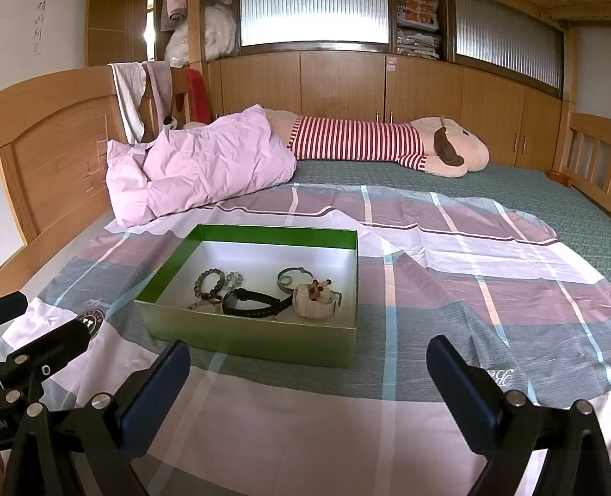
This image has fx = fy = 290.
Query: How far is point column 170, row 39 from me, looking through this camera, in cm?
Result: Roughly 105.5 cm from the viewpoint.
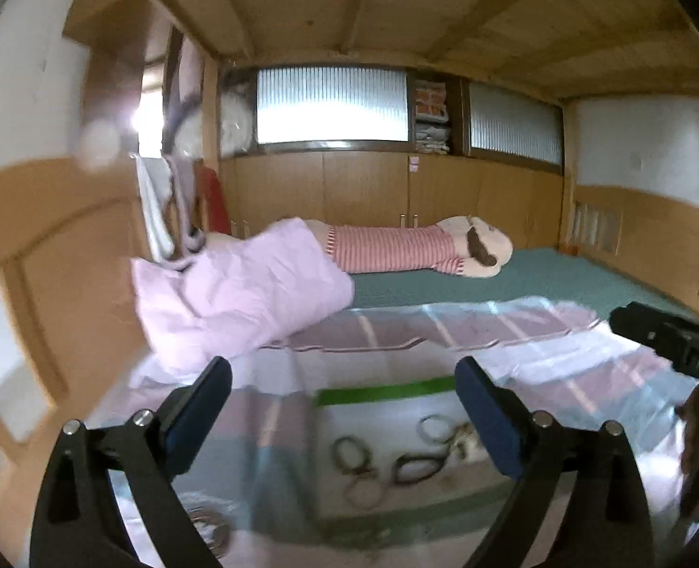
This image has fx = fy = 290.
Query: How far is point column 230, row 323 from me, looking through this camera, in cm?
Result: Roughly 55.7 cm from the viewpoint.
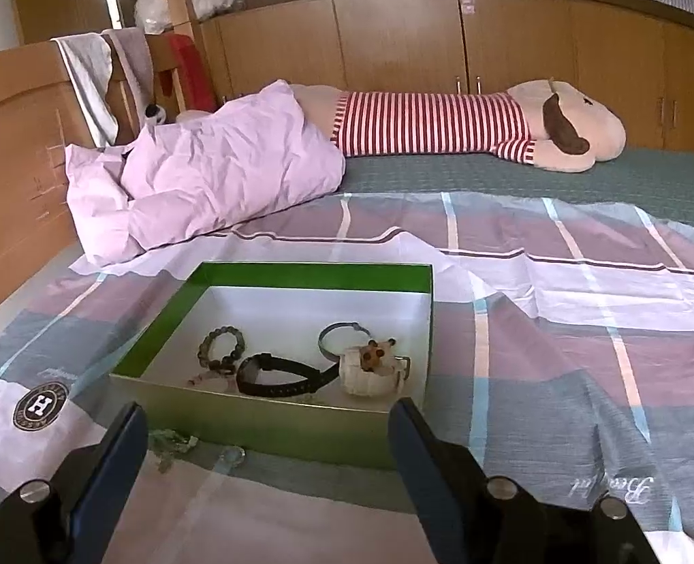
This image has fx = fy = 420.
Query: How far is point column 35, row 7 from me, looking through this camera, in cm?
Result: Roughly 143.8 cm from the viewpoint.
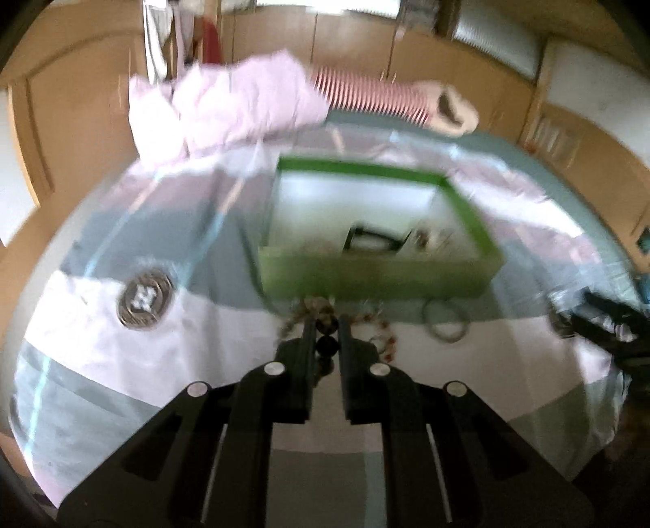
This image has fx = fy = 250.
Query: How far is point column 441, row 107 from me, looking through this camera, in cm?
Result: Roughly 83.1 cm from the viewpoint.
